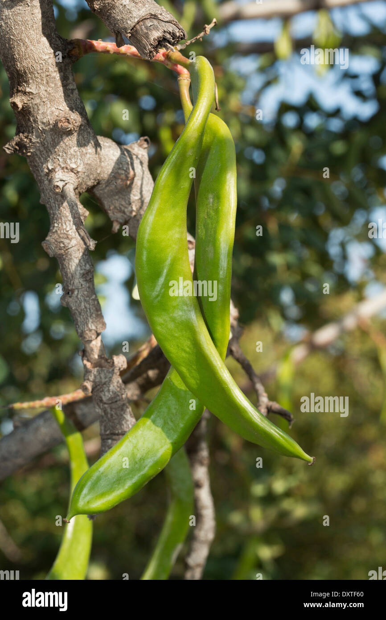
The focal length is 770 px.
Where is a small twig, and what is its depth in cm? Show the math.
Pixel: (201, 502)
Edge pixels: (198, 579), (206, 409)
Span in the image = sqrt((206 - 198)**2 + (579 - 409)**2) = 170 px
True span ~ 7.8 cm
Depth = focal length * true span / span in the image = 770 * 7.8 / 170 = 35.3 cm
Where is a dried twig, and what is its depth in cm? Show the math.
Pixel: (256, 382)
Edge pixels: (230, 339), (290, 426)
Span in the image = sqrt((290 - 230)**2 + (426 - 339)**2) = 106 px
True span ~ 3.7 cm
Depth = focal length * true span / span in the image = 770 * 3.7 / 106 = 26.9 cm
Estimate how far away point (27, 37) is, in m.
0.23
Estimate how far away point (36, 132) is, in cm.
23.7
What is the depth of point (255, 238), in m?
0.47
